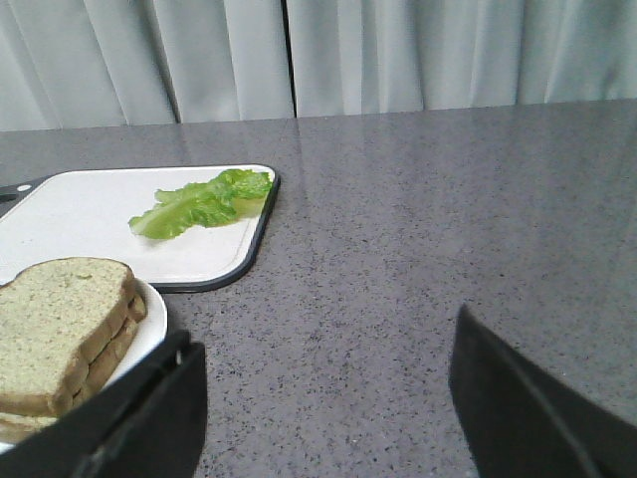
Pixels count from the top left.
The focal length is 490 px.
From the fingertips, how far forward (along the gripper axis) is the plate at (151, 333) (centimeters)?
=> 21.7 centimeters
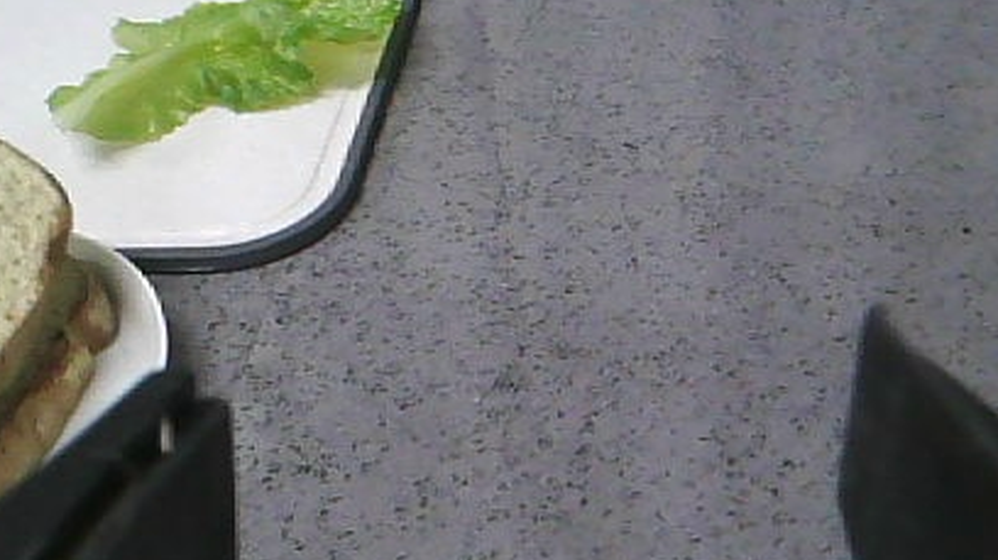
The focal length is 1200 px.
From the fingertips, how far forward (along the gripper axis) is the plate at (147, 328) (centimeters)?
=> 22.8 centimeters
